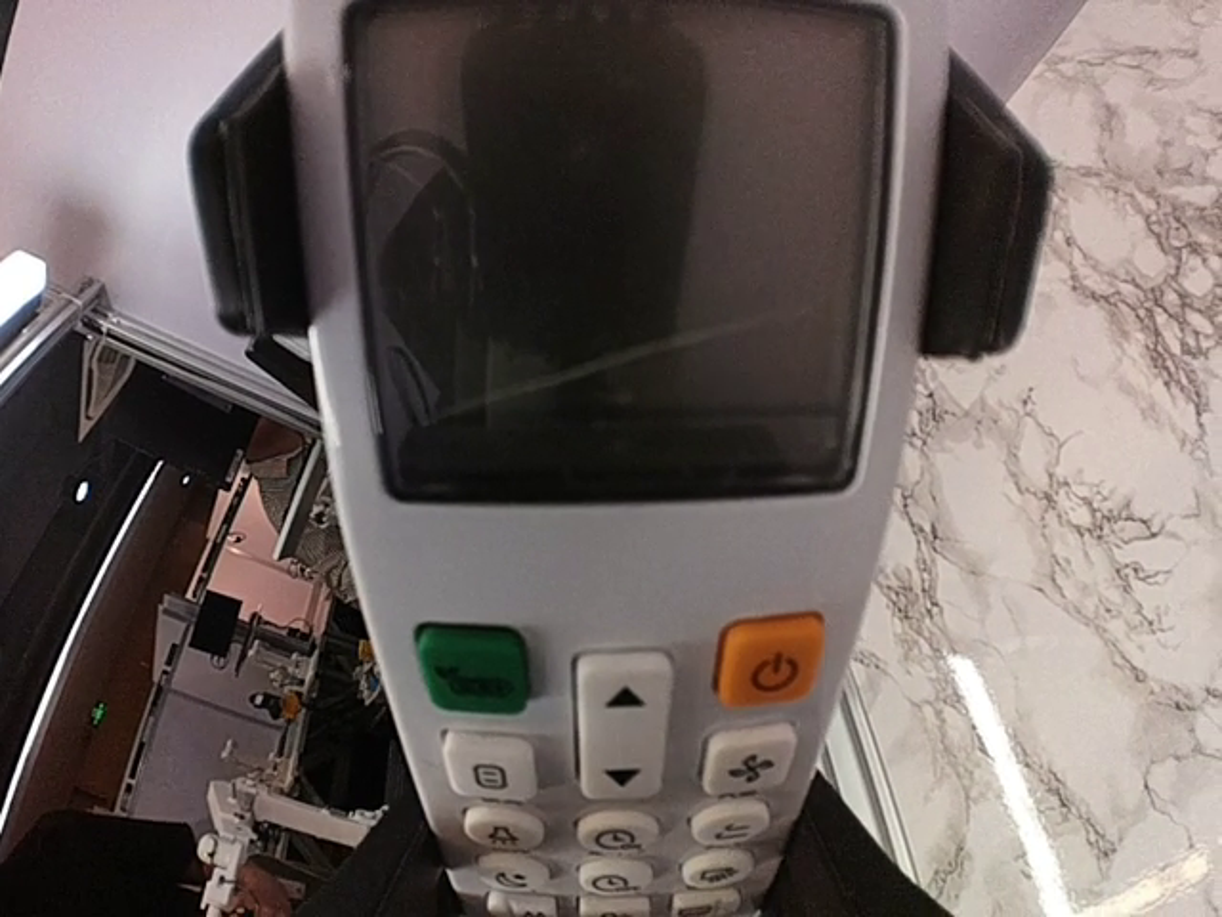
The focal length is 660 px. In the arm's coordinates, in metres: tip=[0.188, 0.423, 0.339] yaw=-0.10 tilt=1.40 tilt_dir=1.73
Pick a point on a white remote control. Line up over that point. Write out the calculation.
White remote control: pixel (617, 237)
Where the gripper would land: (1131, 812)
Offset right in the picture ≈ 0.067 m (as if seen from straight overhead; perspective puts the point's pixel left of the landing spot)
Offset up in the picture ≈ 0.013 m
Picture right, in the arm's axes = (cos(yaw), sin(yaw)) = (cos(-0.10), sin(-0.10)) = (0.995, -0.100)
Picture up, in the arm's axes = (-sin(yaw), cos(yaw)) = (0.100, 0.995)
Move = offset right × picture right + offset up × picture up = 0.067 × (0.995, -0.100) + 0.013 × (0.100, 0.995) = (0.068, 0.006) m
Goal = tip + move = (0.188, 0.423) + (0.068, 0.006) = (0.256, 0.429) m
Distance to move = √(0.068² + 0.006²) = 0.068 m
Already lined up (within 0.02 m)? 0.068 ≥ 0.02, so no
